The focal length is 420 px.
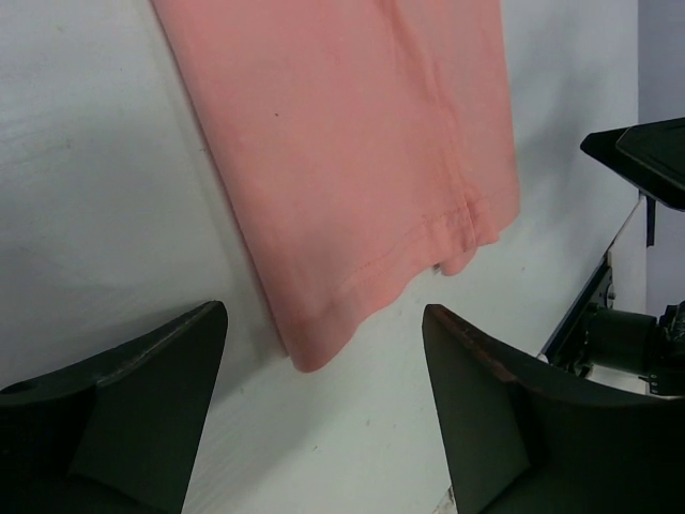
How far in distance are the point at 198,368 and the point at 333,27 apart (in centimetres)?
14.2

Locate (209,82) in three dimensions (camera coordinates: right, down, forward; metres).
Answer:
(-0.042, -0.059, 0.137)

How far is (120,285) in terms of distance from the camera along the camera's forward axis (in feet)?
0.421

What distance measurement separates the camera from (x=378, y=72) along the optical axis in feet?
0.627

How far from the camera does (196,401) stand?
122 mm

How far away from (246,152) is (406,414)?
174 mm

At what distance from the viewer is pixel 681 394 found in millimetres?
371

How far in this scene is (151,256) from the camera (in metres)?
0.134

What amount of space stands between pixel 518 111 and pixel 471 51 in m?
0.083

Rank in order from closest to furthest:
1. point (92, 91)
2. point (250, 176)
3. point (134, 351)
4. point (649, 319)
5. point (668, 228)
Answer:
point (134, 351), point (92, 91), point (250, 176), point (649, 319), point (668, 228)

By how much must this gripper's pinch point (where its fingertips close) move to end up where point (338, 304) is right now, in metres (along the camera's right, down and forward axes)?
(0.006, 0.001, 0.034)

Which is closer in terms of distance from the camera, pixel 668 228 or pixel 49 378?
pixel 49 378

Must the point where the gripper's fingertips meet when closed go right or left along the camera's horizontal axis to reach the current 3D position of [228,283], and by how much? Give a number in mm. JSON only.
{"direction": "left", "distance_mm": 35}

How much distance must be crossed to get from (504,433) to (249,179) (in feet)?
0.373

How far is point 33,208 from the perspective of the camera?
0.364 feet

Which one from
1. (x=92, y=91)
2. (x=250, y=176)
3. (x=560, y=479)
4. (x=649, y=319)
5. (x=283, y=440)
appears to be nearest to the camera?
(x=560, y=479)

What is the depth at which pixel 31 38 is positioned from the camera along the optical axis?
10.7cm

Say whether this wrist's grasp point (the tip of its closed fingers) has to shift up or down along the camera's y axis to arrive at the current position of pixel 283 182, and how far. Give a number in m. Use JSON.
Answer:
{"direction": "up", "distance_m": 0.048}

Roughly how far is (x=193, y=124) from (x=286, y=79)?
0.136 ft

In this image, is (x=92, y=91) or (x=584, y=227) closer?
(x=92, y=91)

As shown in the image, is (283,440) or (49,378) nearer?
(49,378)

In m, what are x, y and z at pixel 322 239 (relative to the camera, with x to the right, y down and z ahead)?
(-0.006, -0.010, 0.176)

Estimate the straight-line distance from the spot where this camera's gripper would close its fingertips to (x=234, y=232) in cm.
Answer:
4.3

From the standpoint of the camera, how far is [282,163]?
15.9cm

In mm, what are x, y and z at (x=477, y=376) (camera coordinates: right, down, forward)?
(32, 25, 94)

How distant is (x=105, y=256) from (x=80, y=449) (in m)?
0.073

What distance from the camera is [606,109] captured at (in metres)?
0.448
